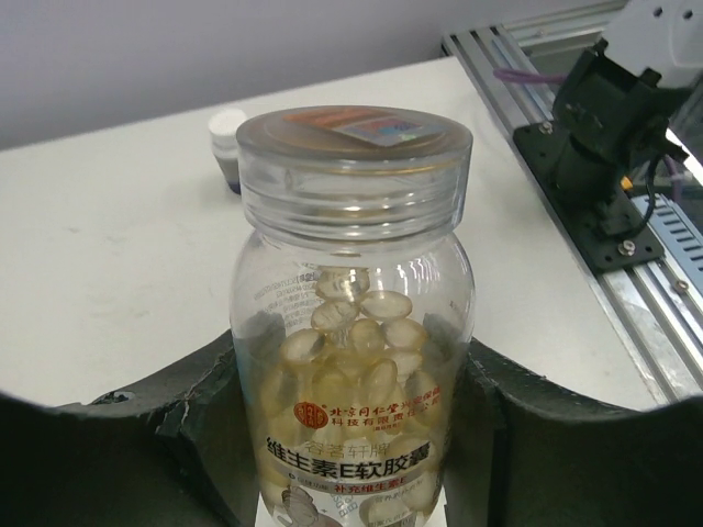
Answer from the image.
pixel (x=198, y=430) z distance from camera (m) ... 0.076
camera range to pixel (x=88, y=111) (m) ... 0.582
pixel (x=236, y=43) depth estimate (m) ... 0.554
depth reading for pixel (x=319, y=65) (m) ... 0.603
